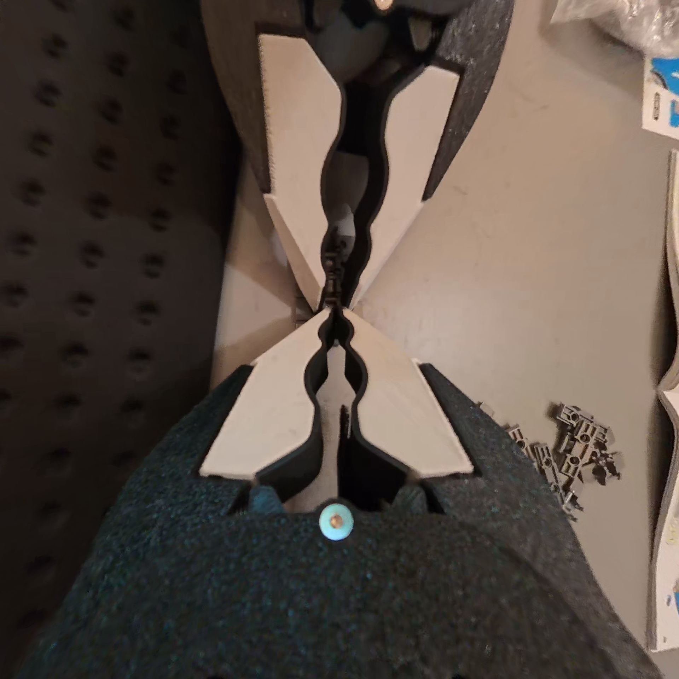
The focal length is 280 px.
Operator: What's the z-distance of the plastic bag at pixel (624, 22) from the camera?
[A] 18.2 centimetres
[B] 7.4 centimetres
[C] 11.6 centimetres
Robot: A
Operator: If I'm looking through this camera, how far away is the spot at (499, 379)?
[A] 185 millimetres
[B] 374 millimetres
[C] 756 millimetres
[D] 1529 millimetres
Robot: A
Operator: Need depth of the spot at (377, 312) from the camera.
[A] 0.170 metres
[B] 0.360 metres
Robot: A
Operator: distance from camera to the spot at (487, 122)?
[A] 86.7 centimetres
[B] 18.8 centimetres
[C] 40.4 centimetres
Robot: B
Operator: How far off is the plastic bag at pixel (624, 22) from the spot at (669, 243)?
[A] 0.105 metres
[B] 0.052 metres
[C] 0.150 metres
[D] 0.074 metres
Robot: C
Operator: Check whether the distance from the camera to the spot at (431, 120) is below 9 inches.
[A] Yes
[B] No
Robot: A
